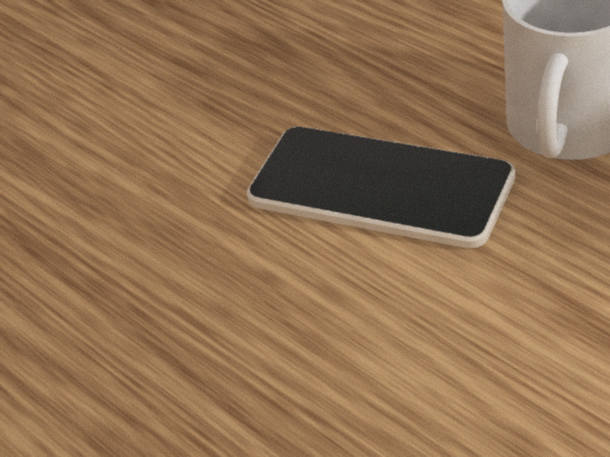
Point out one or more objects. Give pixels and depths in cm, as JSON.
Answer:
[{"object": "mug", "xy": [558, 76], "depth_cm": 74.0}]

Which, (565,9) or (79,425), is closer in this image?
(79,425)

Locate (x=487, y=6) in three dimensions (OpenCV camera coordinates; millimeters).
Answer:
(120, -146, 923)

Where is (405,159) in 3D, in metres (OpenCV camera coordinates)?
(0.058, -0.040, 0.807)

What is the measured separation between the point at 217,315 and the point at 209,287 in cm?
2.3

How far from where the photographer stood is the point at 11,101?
91.1 cm

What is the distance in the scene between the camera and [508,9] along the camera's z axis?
2.520 feet

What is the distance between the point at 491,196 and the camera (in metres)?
0.774

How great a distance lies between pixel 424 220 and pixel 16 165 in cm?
26.2

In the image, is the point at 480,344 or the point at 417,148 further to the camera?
the point at 417,148

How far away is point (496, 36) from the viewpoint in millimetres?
897

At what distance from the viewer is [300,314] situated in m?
0.738

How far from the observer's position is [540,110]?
74.1 centimetres

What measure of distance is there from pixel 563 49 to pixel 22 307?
0.324 metres

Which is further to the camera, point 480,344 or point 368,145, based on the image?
point 368,145

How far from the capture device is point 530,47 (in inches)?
29.96

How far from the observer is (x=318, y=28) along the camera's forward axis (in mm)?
928

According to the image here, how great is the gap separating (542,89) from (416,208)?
0.313 feet
